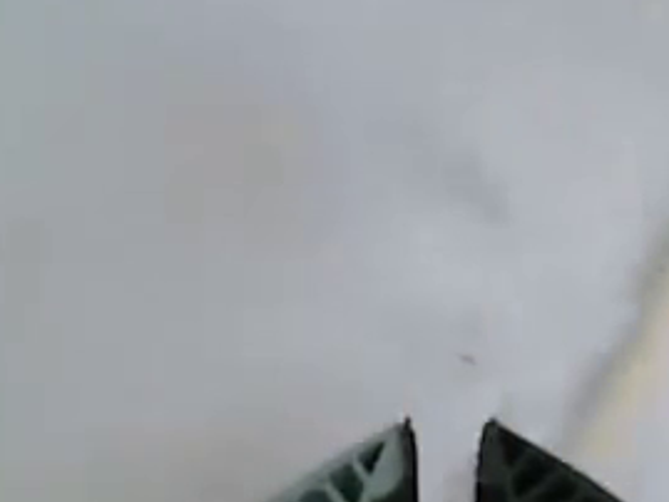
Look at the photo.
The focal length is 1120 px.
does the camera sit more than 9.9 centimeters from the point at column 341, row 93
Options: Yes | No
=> Yes
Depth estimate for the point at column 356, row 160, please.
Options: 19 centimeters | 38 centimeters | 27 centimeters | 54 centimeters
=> 19 centimeters
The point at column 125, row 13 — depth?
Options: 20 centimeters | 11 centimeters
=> 20 centimeters
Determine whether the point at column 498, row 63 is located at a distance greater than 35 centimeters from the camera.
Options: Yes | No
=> No
